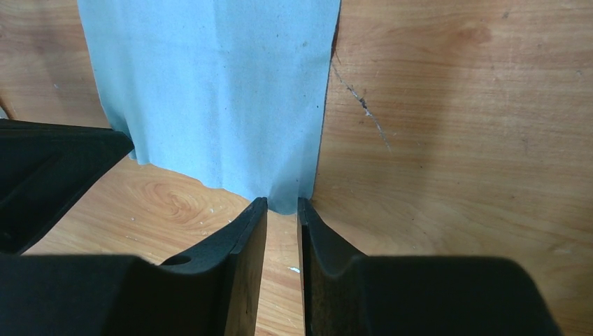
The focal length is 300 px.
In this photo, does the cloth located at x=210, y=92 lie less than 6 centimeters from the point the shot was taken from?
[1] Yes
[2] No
[2]

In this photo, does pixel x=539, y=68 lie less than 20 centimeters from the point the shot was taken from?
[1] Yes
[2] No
[1]

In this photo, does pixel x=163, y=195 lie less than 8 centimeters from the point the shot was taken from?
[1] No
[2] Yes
[1]

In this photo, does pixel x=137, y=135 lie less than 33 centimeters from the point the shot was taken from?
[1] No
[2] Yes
[2]

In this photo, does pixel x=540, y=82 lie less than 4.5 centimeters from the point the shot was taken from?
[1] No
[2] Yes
[1]

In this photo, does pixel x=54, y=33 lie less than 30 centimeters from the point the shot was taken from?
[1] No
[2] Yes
[2]

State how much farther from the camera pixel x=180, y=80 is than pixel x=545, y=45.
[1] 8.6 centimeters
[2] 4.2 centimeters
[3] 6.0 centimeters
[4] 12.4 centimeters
[3]

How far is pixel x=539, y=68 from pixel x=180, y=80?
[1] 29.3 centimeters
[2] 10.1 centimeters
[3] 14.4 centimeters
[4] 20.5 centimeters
[3]

